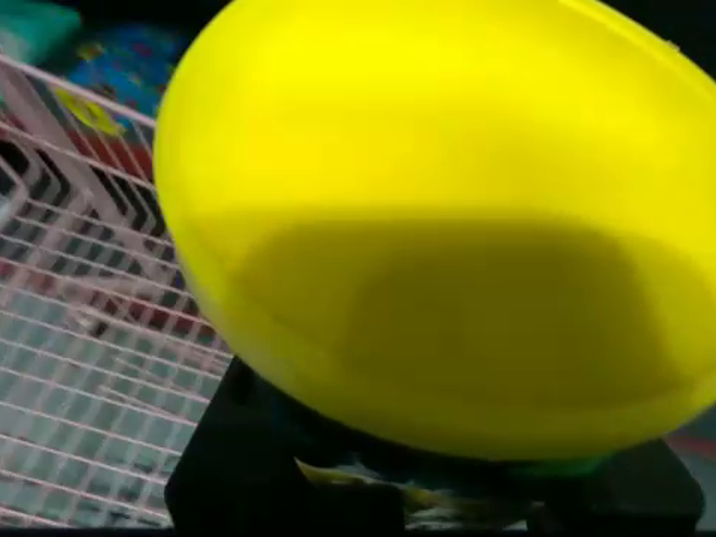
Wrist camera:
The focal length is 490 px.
Report the depth value at pixel 90,63.
Answer: approximately 658mm
Depth order question: does pixel 58,139 come after pixel 96,72 going away from the camera?
Answer: no
What distance is pixel 14,84 from the camera at?
Answer: approximately 423mm
i need the depth for pixel 54,38
Answer: approximately 708mm
How far off is pixel 14,84 from pixel 161,61?
Answer: approximately 309mm
I want to know how far pixel 54,38 is from pixel 152,72.
Answer: approximately 164mm
